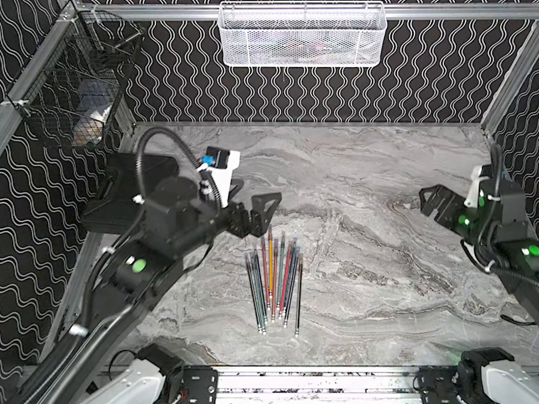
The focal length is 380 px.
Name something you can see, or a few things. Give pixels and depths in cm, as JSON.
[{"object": "black wire basket", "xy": [73, 97], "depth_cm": 95.4}]
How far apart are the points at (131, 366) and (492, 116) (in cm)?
120.1
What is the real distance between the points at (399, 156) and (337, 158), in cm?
18.9
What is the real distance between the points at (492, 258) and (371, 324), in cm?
37.3
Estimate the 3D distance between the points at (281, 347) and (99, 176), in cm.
69.7
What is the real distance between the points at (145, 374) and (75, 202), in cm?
53.5
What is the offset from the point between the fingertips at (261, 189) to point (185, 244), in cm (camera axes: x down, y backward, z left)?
7.1, 14.3, 9.9
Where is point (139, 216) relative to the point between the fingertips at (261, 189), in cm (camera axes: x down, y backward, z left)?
2.7, 17.7, 15.4
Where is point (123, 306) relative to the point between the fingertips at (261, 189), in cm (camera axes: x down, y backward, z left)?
12.9, 23.2, 15.1
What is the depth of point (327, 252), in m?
0.954
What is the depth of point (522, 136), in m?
1.095
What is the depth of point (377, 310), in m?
0.865
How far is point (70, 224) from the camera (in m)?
0.946
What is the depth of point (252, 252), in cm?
94.9
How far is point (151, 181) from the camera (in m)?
1.030
